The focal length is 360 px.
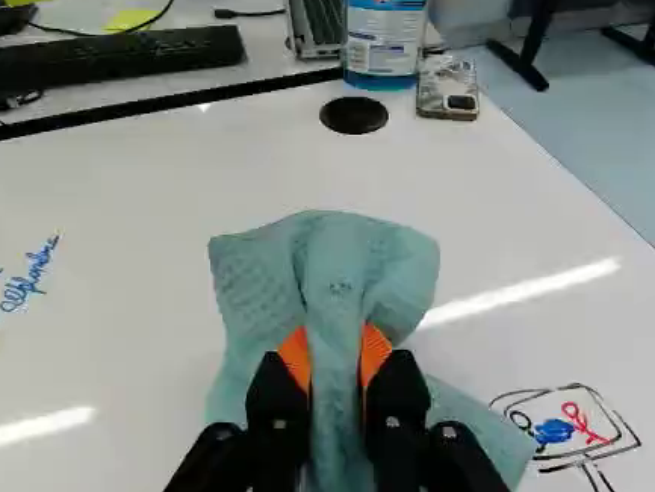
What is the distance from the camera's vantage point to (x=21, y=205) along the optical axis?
38.0 centimetres

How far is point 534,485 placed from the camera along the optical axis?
0.211m

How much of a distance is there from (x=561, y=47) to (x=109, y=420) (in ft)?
10.073

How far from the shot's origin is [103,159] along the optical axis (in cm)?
43.0

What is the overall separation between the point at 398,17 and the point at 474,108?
14.3cm

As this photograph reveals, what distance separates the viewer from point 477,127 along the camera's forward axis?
18.36 inches

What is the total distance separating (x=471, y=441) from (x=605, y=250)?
31.3 centimetres

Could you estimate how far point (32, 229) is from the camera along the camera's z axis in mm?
357

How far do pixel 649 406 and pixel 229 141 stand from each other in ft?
1.548

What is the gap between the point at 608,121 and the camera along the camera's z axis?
1.883 metres

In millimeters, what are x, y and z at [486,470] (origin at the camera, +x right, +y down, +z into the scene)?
(48, 68, 103)

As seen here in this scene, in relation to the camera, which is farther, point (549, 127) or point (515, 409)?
point (549, 127)

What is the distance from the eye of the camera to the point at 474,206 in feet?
1.232

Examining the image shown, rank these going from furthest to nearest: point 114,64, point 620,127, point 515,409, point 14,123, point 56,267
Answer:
point 620,127 > point 114,64 > point 14,123 > point 56,267 > point 515,409

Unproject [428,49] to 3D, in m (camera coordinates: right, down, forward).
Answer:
(0.158, -0.304, 0.588)

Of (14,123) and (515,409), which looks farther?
(14,123)

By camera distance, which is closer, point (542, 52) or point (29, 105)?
point (29, 105)

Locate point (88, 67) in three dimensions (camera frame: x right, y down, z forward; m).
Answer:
(-0.338, -0.251, 0.536)

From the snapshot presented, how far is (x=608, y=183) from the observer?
1.589 meters

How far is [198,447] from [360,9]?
500 mm

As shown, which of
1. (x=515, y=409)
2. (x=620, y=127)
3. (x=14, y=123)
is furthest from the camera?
(x=620, y=127)

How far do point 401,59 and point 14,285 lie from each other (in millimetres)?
495

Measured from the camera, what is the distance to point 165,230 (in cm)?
35.7
